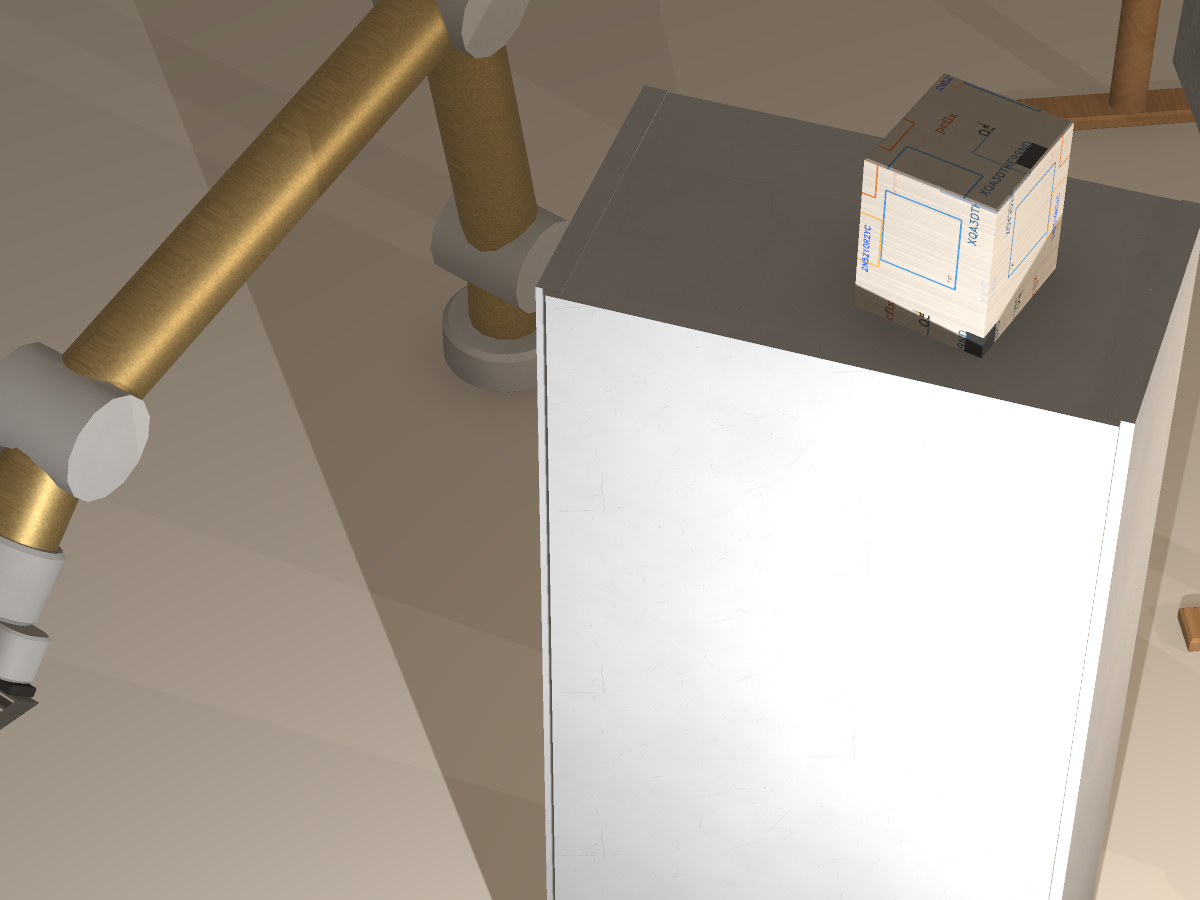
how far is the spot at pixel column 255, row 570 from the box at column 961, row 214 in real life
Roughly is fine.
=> about 0.8 meters
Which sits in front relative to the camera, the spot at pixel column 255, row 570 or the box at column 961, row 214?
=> the box at column 961, row 214
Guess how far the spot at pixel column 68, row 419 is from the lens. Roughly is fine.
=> about 1.9 meters
